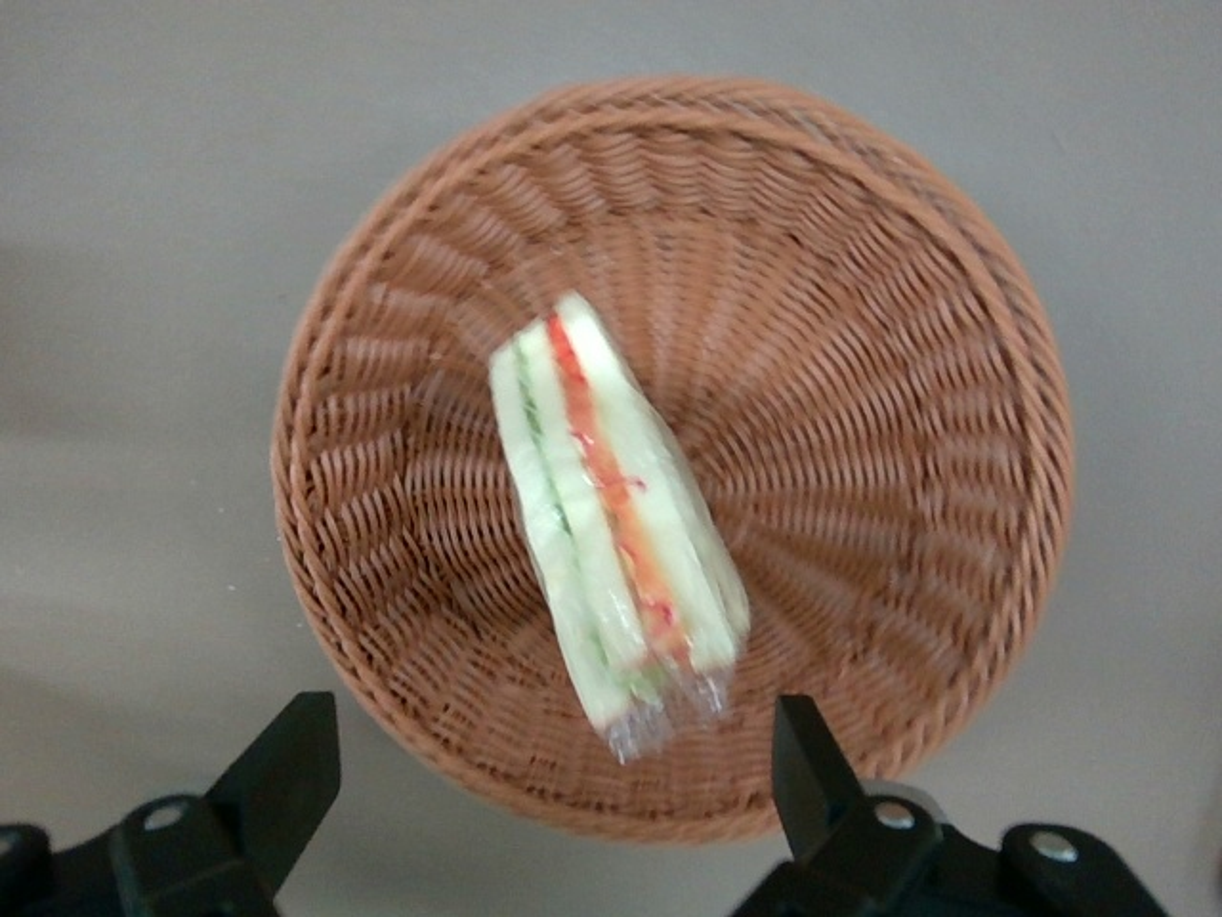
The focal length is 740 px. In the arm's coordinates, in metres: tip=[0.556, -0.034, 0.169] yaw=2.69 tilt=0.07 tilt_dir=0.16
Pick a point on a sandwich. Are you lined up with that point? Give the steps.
Sandwich: pixel (611, 526)
Spot straight below the gripper: (584, 606)
Gap right in the image ≈ 0.008 m
Gap up in the image ≈ 0.020 m
Image right, in the arm's axes = (cos(yaw), sin(yaw)) = (cos(2.69), sin(2.69)) = (-0.900, 0.436)
Image up, in the arm's axes = (-sin(yaw), cos(yaw)) = (-0.436, -0.900)
Move = gap right × image right + gap up × image up = 0.008 × (-0.900, 0.436) + 0.020 × (-0.436, -0.900) = (-0.016, -0.015) m
Goal = tip + move = (0.556, -0.034) + (-0.016, -0.015) = (0.540, -0.049) m
Distance to move = √((-0.016)² + (-0.015)²) = 0.022 m
Lined up (within 0.02 m)? 0.022 ≥ 0.02, so no
